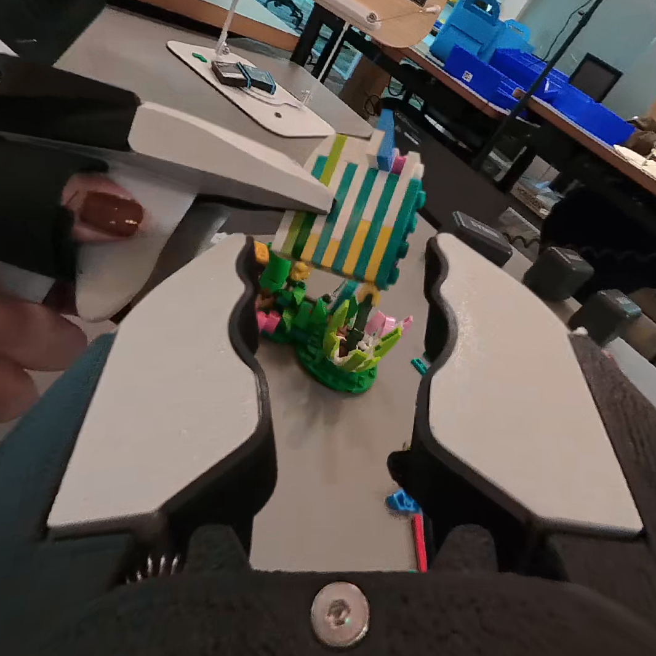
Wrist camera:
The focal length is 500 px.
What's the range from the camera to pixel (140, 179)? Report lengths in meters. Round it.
0.13 meters

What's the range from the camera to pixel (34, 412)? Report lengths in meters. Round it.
0.08 meters

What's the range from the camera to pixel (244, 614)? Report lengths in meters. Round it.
0.05 meters

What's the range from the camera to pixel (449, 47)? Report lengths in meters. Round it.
2.08 meters

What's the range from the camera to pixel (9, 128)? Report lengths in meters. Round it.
0.13 meters

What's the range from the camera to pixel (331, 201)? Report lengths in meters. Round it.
0.14 meters

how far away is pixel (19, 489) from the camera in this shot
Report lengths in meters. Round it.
0.07 meters

